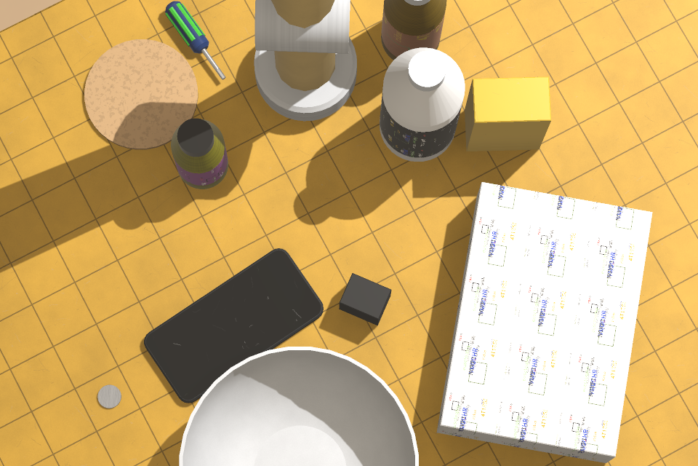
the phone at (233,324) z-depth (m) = 1.71
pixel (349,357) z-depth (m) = 1.65
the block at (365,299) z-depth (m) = 1.69
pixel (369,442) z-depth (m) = 1.69
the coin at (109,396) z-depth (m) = 1.71
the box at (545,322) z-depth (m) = 1.67
